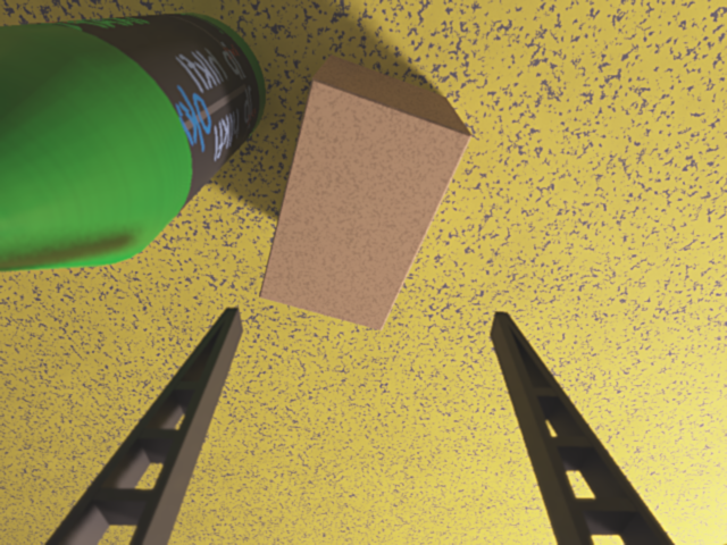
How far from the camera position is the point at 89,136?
102 millimetres

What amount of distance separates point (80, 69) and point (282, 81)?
5.26 inches

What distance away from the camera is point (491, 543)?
18.73 inches

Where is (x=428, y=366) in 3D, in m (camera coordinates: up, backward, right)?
(-0.073, -0.332, 0.051)

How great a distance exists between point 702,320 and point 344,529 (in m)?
0.396

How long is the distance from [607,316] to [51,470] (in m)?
0.522

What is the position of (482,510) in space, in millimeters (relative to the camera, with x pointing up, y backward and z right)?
(-245, -440, 122)

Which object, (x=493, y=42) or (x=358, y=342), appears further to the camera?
(x=358, y=342)

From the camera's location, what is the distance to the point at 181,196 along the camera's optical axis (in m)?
0.136

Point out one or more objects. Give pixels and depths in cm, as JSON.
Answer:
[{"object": "box", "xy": [360, 192], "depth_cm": 17.6}, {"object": "bottle", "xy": [115, 131], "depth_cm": 10.7}]

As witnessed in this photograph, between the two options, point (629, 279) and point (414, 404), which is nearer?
point (629, 279)

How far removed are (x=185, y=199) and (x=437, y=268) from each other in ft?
0.587

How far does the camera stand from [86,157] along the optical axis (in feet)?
0.335

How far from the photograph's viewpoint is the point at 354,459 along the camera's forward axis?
0.399m

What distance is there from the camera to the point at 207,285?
297 millimetres

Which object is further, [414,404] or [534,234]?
[414,404]

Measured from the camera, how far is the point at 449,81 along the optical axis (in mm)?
222

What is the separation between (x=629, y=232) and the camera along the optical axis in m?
0.266
